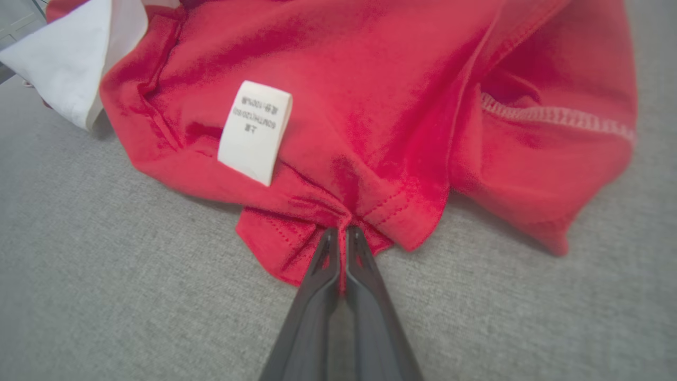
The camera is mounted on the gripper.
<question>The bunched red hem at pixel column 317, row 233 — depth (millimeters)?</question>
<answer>Approximately 95 millimeters</answer>
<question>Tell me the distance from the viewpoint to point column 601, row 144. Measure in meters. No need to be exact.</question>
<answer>Approximately 0.08 meters</answer>
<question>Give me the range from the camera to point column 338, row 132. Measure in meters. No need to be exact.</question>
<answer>Approximately 0.09 meters</answer>
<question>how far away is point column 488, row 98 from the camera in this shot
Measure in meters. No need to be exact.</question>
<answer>Approximately 0.11 meters</answer>
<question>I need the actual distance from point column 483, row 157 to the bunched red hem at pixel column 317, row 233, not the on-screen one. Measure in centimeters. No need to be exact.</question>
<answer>Approximately 7 centimeters</answer>
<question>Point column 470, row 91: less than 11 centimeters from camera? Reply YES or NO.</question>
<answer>YES</answer>
